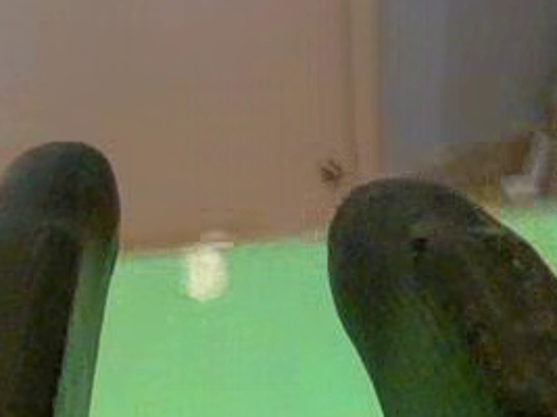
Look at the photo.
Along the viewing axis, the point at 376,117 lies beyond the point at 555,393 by 101.3 cm.
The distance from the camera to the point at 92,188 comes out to 9.2 cm.
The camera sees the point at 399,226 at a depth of 8.7 cm.
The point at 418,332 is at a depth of 7.7 cm.
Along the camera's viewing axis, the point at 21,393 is 5.9 cm out.
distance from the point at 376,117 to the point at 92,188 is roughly 100.1 cm
